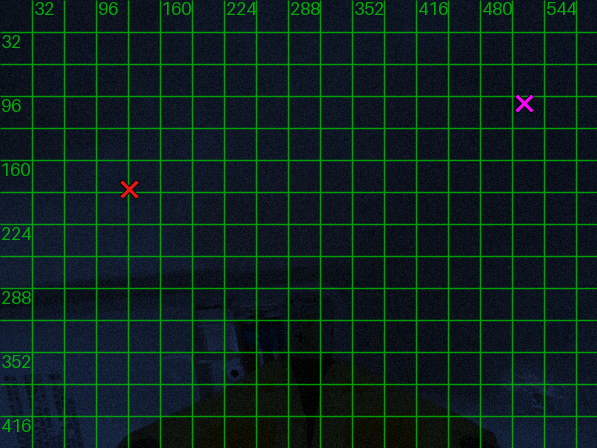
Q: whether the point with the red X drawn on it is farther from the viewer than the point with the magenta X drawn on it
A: yes
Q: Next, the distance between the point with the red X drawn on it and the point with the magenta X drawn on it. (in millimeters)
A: 104mm
